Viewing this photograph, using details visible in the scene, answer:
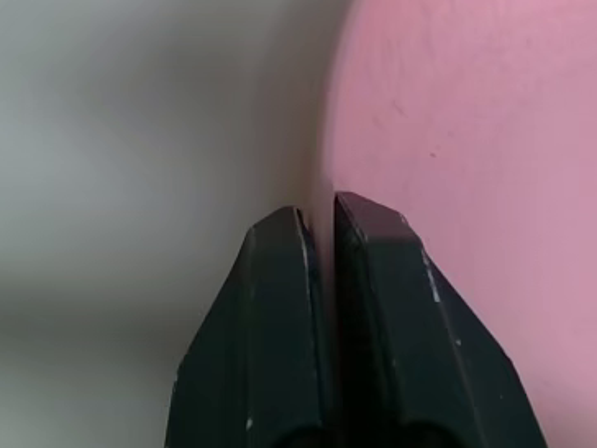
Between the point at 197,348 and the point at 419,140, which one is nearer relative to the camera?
the point at 197,348

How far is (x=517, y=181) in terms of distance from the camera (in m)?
0.13

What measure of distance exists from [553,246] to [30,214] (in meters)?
0.10

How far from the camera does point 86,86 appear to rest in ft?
0.41

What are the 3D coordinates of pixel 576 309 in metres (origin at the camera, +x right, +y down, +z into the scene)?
(0.051, 0.015, 0.123)

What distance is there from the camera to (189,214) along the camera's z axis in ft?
0.40

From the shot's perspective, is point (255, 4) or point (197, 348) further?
point (255, 4)

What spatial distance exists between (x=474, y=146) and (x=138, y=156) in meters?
0.07

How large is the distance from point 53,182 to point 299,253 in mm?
62

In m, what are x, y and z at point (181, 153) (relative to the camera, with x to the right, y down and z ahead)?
(-0.023, -0.014, 0.125)

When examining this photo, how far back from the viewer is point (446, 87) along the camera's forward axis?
0.13 meters

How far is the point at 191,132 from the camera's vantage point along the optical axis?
0.415 ft

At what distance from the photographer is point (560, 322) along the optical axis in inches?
4.77

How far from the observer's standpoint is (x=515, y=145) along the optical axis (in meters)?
0.13

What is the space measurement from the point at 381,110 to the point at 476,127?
0.02 meters

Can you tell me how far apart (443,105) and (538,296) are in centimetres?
3.9

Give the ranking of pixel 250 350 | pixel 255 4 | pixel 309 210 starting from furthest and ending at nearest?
pixel 255 4, pixel 309 210, pixel 250 350

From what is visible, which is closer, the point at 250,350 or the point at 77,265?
the point at 250,350

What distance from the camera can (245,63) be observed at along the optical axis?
0.436ft

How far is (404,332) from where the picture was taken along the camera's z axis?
67mm

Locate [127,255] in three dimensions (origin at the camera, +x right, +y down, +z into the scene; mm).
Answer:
(-31, 6, 116)

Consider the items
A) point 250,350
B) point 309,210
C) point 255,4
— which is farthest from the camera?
point 255,4

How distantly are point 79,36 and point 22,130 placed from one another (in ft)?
0.08
